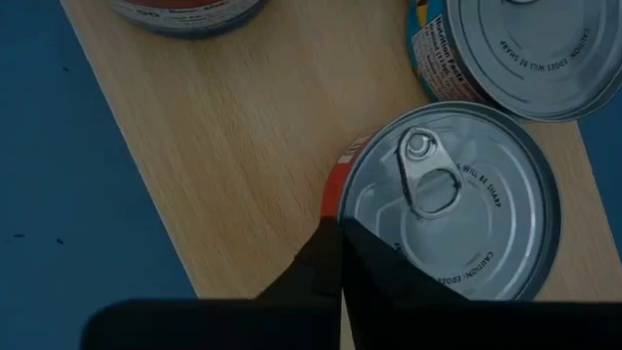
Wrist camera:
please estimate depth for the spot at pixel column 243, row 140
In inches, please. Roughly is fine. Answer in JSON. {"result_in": 5}
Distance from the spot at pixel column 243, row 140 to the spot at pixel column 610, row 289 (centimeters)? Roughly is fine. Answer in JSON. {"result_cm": 19}
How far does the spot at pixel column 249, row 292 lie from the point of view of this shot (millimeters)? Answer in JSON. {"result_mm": 133}
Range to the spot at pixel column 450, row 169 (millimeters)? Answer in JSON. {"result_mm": 115}
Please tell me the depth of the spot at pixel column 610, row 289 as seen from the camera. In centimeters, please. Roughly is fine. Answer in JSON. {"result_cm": 16}
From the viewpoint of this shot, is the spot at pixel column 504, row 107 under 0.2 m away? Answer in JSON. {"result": true}
